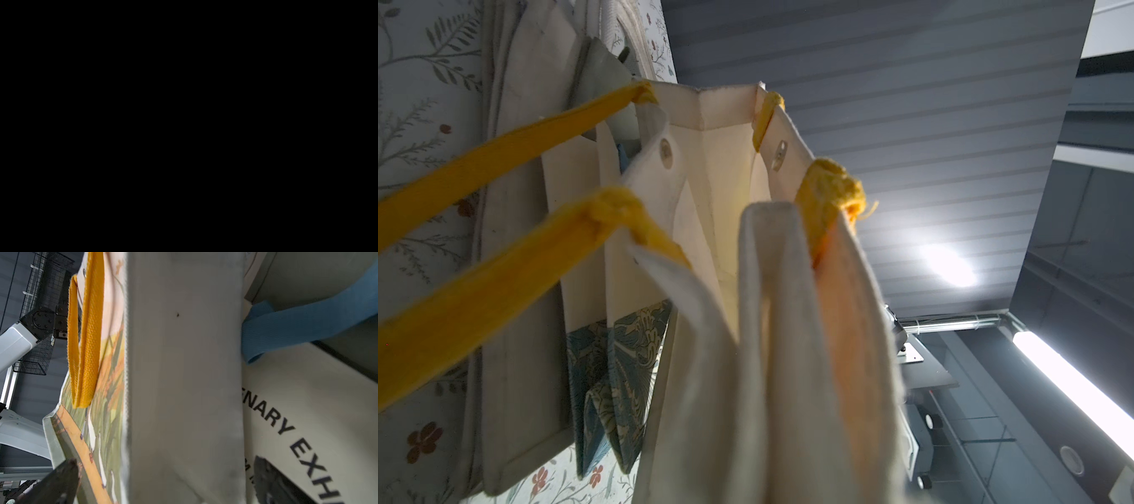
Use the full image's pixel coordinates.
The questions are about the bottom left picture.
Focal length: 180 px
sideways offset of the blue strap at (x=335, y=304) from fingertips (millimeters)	100 right
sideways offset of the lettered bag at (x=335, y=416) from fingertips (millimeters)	104 right
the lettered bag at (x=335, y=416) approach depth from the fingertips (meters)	0.025
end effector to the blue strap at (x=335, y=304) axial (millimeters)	50
